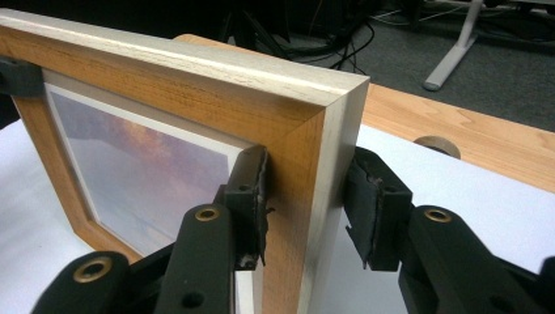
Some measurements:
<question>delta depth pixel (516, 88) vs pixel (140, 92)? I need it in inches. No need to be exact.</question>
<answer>42</answer>
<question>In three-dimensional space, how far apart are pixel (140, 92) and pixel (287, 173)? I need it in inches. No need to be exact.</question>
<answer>3</answer>
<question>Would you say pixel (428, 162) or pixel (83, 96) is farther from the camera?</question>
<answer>pixel (428, 162)</answer>
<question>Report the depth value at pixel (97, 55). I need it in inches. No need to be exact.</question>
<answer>5</answer>
